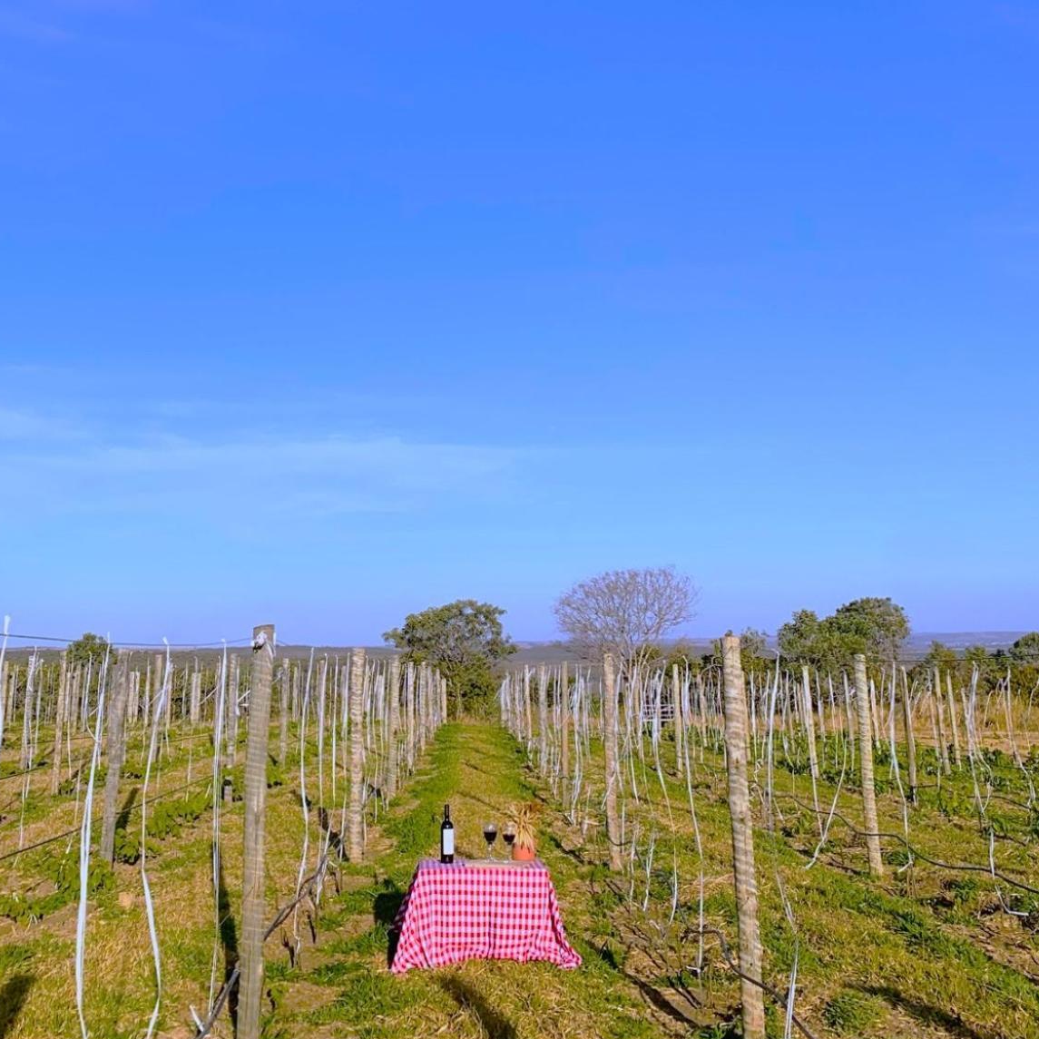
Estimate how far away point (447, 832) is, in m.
5.445
